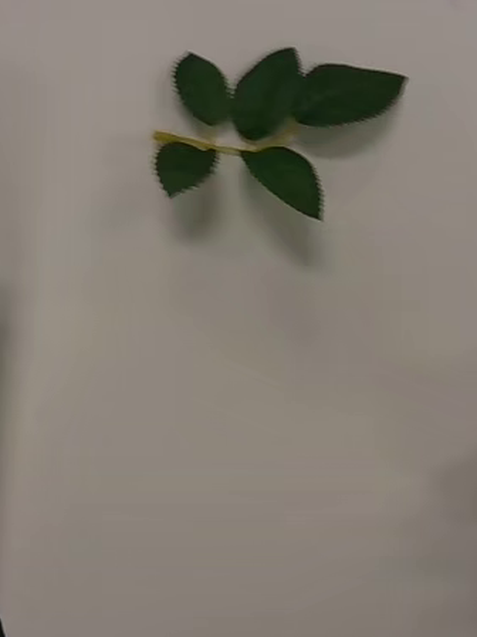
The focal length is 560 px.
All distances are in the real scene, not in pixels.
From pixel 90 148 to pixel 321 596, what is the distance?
0.24 meters

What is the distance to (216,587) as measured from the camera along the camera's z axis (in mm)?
244

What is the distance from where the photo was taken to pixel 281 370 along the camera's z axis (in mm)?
270

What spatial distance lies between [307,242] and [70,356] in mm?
129

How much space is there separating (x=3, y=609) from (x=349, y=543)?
15.6cm

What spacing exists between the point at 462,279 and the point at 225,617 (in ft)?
0.67

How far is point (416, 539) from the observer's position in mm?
259

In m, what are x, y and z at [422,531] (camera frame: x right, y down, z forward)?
(0.089, 0.103, 0.260)

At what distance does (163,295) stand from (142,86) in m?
0.11

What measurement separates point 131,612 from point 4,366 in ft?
0.41

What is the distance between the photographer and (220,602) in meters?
0.24

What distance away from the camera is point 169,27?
0.30 m

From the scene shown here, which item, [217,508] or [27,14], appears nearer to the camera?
[217,508]

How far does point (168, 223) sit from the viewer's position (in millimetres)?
280

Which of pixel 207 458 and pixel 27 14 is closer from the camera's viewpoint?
pixel 207 458

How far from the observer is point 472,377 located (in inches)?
11.06

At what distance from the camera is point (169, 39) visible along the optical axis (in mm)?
304

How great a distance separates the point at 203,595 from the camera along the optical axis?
9.53 inches

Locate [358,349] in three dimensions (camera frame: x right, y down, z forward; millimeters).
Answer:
(60, 16, 277)

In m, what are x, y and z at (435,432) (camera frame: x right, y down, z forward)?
(0.098, 0.057, 0.272)
